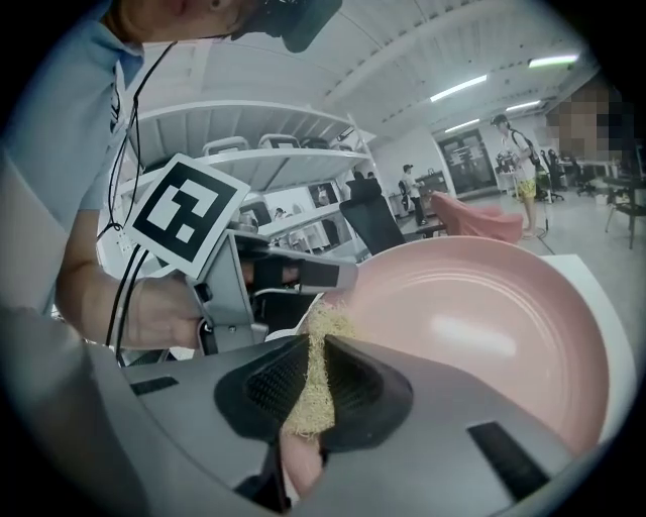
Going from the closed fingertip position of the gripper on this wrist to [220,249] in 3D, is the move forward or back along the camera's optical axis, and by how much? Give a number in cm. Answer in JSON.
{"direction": "back", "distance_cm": 2.2}

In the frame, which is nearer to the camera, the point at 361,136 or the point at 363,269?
the point at 363,269

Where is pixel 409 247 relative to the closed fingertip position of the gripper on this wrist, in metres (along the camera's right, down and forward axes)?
(0.116, -0.068, 0.062)

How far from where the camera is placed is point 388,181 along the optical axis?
444.2 centimetres

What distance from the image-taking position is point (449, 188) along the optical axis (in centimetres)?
351.8

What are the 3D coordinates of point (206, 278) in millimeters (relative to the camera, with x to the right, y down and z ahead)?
(-73, 11, 85)

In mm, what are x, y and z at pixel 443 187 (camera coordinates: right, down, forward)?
(3583, -2114, 3442)

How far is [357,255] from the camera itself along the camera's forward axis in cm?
112.2

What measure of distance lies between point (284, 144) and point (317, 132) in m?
0.699

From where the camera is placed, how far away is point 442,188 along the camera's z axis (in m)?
3.468

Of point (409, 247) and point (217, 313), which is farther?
point (409, 247)

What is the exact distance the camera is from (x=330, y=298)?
0.153 meters

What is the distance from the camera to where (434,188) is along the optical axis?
3610 mm

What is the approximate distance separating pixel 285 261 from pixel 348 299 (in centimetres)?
8.6

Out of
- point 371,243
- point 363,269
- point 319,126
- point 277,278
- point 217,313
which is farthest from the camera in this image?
point 319,126

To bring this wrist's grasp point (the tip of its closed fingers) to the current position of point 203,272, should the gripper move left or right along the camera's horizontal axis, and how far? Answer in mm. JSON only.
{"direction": "left", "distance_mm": 65}

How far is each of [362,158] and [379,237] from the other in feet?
2.970

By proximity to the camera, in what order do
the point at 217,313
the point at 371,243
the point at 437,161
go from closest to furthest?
the point at 217,313 → the point at 371,243 → the point at 437,161

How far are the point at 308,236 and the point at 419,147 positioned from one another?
4334mm

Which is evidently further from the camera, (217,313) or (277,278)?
(277,278)

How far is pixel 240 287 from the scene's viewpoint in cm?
9.3

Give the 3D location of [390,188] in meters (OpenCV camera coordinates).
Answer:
(2.332, -2.385, 4.507)

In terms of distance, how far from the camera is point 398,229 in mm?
1133

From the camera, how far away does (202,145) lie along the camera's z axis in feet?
2.700

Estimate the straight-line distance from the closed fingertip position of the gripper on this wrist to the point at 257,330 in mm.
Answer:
43

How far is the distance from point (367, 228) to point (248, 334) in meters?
1.002

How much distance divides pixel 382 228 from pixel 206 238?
44.37 inches
